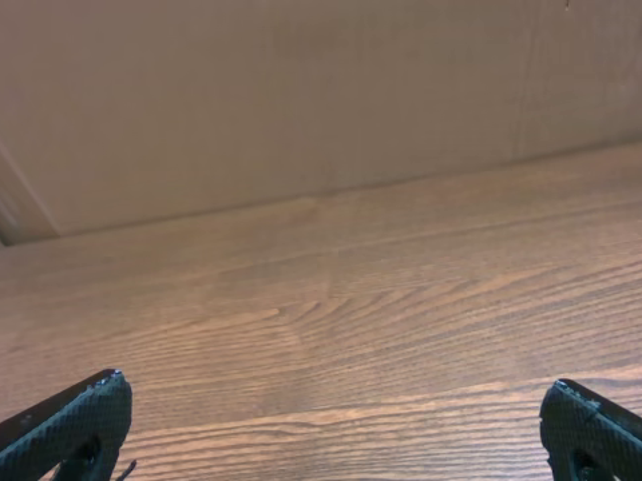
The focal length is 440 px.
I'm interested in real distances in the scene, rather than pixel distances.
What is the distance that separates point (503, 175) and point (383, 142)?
0.541 feet

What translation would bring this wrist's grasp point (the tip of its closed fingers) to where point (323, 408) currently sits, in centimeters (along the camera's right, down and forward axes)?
(-0.2, 8.2, 20.6)

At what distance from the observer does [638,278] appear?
348 mm

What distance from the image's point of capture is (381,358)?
0.329 meters

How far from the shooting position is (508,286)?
0.371 metres

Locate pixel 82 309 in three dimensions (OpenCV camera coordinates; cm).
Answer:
(-25.9, 7.5, 48.1)

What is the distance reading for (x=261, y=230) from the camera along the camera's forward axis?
56.3 cm

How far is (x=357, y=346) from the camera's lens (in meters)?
0.346

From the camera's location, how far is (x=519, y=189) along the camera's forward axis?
52.5 centimetres

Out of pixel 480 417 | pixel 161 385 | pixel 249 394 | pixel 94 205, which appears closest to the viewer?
pixel 480 417

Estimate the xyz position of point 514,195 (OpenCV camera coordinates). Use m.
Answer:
(0.232, -0.054, 0.511)

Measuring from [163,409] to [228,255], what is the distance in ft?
0.715

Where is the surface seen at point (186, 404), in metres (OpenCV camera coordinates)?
(-0.101, 0.123, 0.329)

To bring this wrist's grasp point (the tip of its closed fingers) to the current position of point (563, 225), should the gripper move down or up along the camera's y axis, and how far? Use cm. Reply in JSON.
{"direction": "up", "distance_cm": 5.0}

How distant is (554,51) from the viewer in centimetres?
50.3

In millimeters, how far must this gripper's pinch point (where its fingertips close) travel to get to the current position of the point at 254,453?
217

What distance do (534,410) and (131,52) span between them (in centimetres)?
53.1

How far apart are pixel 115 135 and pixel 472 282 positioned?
474 mm

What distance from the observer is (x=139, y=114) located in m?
0.551

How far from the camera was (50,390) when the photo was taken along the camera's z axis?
37.3cm

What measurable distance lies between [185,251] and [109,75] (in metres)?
0.226

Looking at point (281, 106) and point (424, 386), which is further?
point (281, 106)

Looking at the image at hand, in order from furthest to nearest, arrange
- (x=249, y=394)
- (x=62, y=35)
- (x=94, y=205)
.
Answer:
(x=94, y=205) > (x=62, y=35) > (x=249, y=394)

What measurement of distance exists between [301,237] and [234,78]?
8.08 inches

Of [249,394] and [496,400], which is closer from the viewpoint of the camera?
[496,400]

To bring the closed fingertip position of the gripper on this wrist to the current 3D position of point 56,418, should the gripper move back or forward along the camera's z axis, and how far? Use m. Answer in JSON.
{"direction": "back", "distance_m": 0.022}

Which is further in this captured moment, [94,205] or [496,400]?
[94,205]
